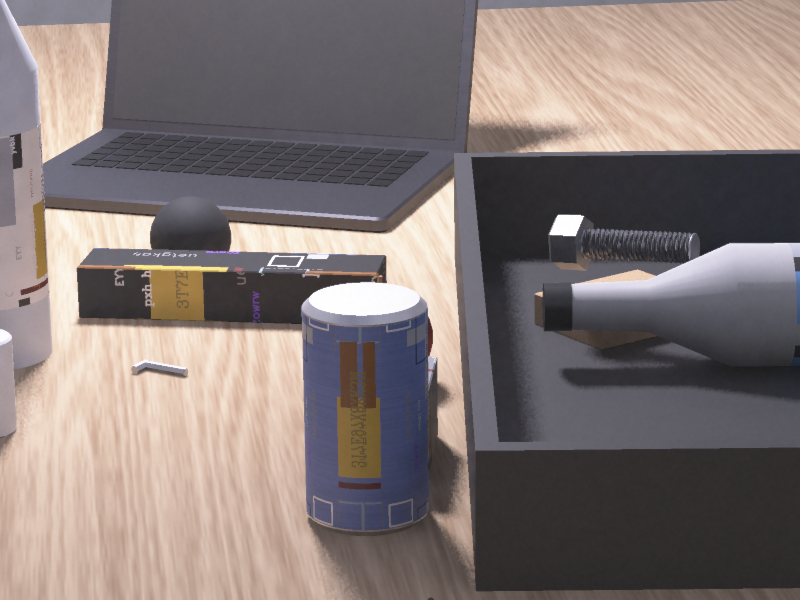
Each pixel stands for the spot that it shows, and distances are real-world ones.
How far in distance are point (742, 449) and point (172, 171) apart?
0.874 m

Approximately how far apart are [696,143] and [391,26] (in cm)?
27.3

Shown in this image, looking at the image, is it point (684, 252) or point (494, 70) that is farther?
point (494, 70)

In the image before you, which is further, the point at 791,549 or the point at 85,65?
the point at 85,65

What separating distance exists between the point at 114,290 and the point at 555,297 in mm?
313

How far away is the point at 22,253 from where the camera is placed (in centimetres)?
166.0

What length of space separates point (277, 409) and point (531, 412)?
152 mm

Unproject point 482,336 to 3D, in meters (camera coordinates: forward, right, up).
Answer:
(1.487, 0.046, -0.020)

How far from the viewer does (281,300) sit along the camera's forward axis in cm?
175.4

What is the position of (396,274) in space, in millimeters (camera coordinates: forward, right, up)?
(1864, -2, 18)

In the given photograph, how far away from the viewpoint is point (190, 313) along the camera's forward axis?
1.765m

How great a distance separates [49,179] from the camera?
6.822 feet

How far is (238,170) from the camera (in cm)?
209.5

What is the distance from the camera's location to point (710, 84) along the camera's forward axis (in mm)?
2426

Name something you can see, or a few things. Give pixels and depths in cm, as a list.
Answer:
- laptop (276,110): 219.5 cm
- hex key (159,368): 166.5 cm

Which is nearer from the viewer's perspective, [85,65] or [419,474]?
[419,474]

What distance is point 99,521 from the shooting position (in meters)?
1.431

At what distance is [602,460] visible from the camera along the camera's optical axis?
4.315 feet
